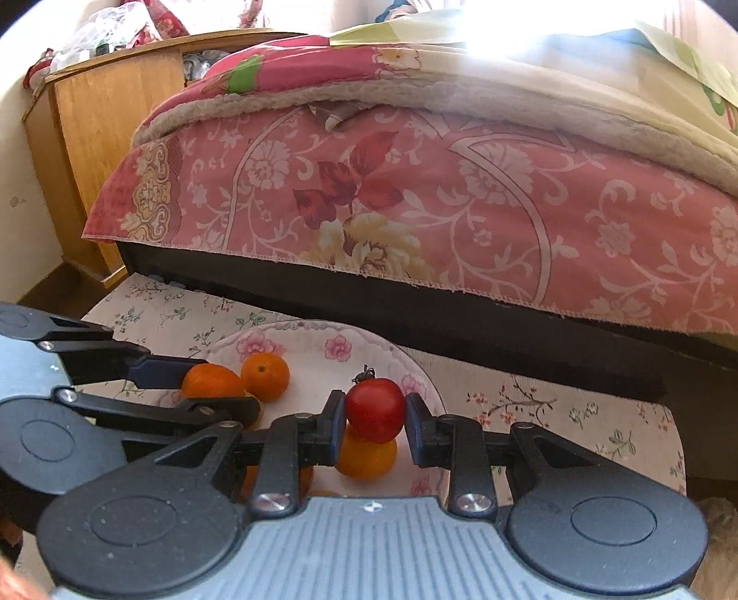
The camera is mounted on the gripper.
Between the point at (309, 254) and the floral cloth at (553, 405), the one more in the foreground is the floral cloth at (553, 405).
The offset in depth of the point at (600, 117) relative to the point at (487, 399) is -81 mm.
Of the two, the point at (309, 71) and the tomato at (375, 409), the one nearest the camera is the tomato at (375, 409).
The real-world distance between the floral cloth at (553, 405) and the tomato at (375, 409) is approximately 140 mm.
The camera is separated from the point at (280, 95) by 206 mm.
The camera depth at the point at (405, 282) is 227 mm.
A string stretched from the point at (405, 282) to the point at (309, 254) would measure 76 mm.
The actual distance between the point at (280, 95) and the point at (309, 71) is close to 33 mm.
